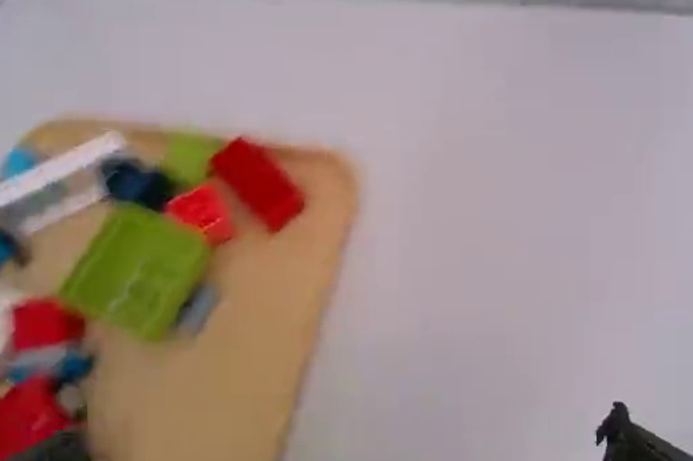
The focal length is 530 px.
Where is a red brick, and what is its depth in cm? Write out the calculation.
Position in the image: (260, 184)
Endpoints: (222, 148), (296, 215)
Apparent size = √((296 - 222)² + (215 - 148)²) = 100 px
Real size ≈ 6.6 cm
Depth = focal length × real size / apparent size = 530 × 6.6 / 100 = 35.0 cm
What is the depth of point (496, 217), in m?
0.320
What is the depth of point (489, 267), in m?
0.306
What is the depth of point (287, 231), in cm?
33.4
